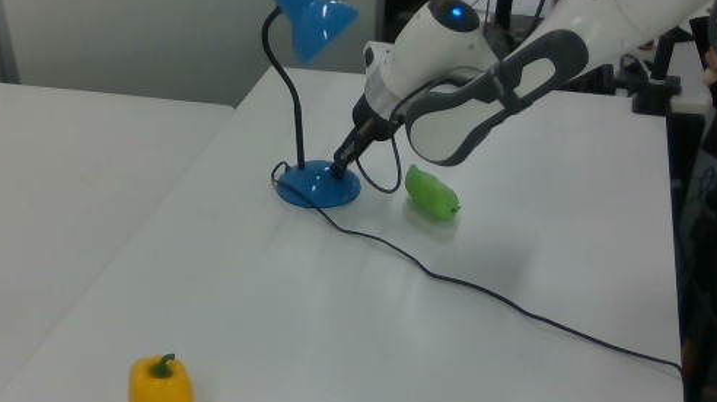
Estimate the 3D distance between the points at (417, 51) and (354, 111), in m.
0.171
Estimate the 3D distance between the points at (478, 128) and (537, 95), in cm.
8.5
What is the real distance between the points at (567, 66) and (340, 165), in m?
0.468
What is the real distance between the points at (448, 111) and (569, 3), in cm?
18.6
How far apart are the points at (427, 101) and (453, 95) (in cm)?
3.9
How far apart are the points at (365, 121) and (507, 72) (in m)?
0.293
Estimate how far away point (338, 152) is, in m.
1.350
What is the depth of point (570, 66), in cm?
102.4
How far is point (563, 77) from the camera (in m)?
1.034
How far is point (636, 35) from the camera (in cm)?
100.0
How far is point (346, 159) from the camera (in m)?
1.350
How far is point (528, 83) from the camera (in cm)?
105.3
